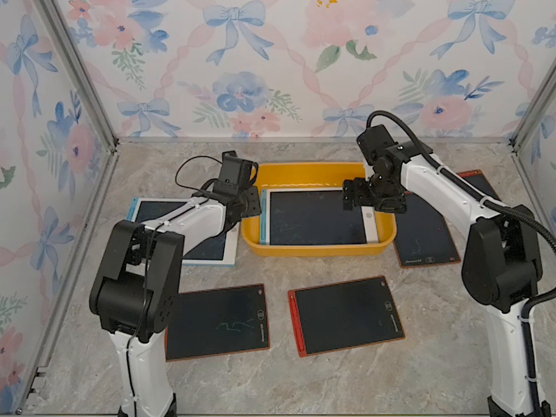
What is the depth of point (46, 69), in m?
0.955
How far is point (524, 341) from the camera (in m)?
0.614
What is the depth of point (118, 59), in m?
1.062
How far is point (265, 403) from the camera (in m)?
0.801
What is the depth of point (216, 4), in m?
0.957
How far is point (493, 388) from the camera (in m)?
0.680
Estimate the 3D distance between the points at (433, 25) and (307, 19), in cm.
29.7
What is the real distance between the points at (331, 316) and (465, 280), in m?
0.354
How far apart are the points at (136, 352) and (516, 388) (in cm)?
55.1
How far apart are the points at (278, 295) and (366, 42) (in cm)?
63.1
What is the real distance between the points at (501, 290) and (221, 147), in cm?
83.5
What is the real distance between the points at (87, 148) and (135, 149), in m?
0.124
